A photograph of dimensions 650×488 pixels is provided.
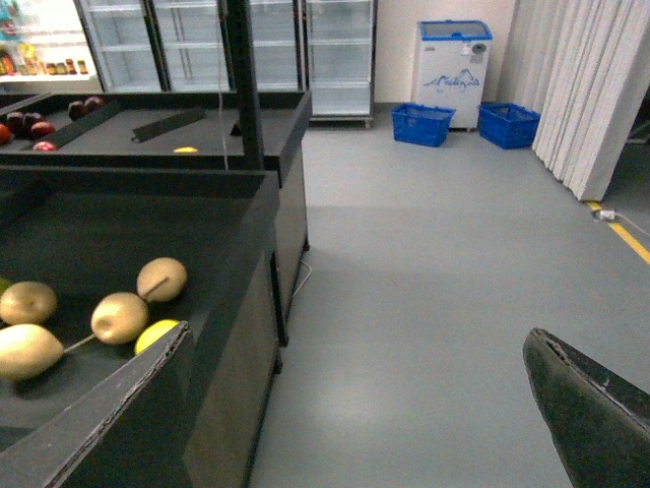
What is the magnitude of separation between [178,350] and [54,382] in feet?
2.138

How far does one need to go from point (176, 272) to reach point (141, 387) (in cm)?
70.3

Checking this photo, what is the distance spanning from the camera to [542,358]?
0.092m

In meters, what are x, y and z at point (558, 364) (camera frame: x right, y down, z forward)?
(0.050, 0.025, 0.087)

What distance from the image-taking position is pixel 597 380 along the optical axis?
7.8 cm

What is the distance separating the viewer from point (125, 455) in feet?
0.238

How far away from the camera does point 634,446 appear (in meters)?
0.069

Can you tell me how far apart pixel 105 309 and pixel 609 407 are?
713mm

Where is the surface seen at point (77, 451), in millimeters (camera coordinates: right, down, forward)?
(-38, 31, 61)

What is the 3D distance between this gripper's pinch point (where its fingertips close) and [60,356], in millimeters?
684

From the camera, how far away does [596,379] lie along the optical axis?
0.256ft

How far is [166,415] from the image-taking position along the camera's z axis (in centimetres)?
8.6

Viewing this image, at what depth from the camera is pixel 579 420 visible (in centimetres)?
8.1

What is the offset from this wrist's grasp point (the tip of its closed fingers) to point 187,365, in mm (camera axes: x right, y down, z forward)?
(-41, 5, -4)

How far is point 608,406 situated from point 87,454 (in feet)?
0.295

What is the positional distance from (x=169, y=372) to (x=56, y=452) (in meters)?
0.027

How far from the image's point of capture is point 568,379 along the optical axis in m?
0.083

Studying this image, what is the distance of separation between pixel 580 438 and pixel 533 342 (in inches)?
0.89

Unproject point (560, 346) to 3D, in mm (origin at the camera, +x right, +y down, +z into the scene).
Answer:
(52, 21, 88)

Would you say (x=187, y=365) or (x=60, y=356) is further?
(x=60, y=356)

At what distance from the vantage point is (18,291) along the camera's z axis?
0.694 meters
